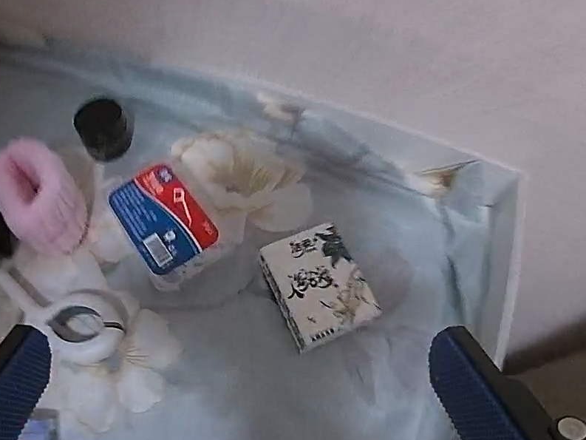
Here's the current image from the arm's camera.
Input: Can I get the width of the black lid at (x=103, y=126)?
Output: Approximately 0.035 m
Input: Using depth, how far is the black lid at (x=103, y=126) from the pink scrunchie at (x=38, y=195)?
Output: Approximately 0.066 m
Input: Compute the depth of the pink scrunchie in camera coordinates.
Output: Approximately 0.254 m
